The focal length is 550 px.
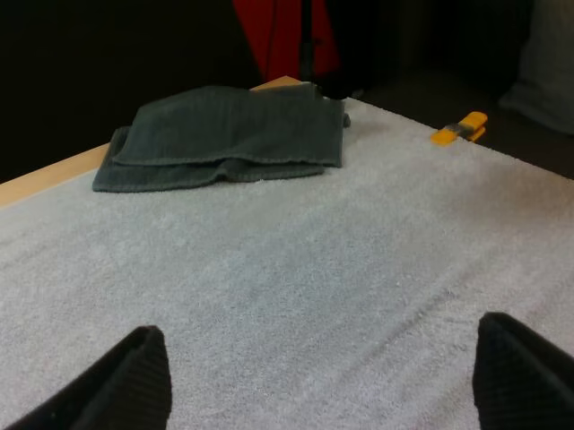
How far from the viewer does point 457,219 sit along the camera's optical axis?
595 mm

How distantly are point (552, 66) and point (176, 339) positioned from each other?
115.5 cm

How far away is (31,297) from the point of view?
51.2 centimetres

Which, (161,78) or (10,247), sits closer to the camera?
(10,247)

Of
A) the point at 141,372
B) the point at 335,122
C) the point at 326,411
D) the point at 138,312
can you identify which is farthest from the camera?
the point at 335,122

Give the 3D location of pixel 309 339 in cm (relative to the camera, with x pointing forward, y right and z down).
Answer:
(46.4, 1.0, 9.7)

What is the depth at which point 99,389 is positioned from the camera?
7.7 centimetres

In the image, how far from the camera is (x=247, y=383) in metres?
0.43

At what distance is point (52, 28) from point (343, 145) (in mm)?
681

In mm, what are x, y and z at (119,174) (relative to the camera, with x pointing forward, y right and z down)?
(666, -217, -62)

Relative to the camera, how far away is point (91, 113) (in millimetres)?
1196

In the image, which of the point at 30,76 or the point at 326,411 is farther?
the point at 30,76

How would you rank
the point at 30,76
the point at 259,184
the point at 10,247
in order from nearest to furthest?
the point at 10,247
the point at 259,184
the point at 30,76

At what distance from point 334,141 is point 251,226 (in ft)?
0.68

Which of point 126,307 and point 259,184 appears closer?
point 126,307

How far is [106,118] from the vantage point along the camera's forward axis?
1230 millimetres

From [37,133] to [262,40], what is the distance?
0.66 meters

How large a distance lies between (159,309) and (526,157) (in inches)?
38.50

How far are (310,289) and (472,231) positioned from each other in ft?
0.63

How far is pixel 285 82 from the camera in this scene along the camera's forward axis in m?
0.92

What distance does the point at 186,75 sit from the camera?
4.423ft

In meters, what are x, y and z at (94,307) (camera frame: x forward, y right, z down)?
(0.500, -0.185, 0.075)

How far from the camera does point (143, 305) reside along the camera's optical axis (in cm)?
50.1
